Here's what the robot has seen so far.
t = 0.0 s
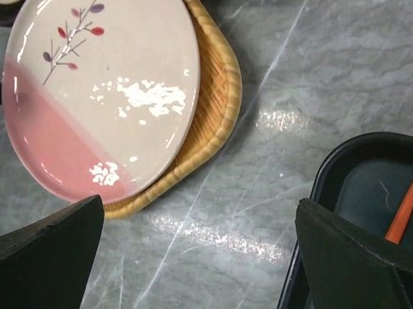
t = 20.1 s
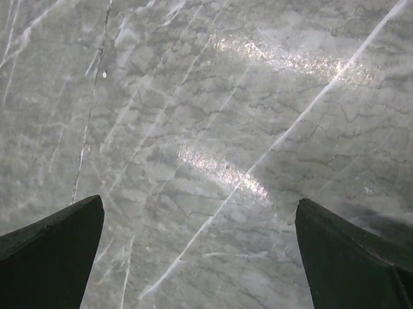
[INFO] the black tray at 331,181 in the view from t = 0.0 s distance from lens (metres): 0.218
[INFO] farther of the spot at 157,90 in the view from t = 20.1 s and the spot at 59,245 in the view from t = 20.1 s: spot at 157,90 in the view from t = 20.1 s
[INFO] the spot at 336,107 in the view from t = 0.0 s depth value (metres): 0.233
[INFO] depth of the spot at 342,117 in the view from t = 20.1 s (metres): 0.165
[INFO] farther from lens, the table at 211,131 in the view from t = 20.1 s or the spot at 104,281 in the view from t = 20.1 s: spot at 104,281 in the view from t = 20.1 s
